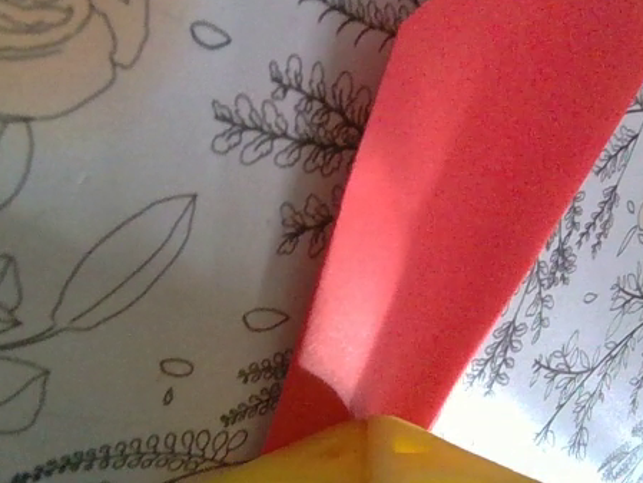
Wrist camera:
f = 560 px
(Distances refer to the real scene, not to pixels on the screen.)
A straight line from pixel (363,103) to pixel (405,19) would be 13 millimetres long.
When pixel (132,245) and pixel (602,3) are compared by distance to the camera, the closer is pixel (132,245).
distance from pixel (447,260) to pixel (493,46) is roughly 33 millimetres
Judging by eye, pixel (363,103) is 78 millimetres from the camera.
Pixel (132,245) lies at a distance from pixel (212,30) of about 26 millimetres.
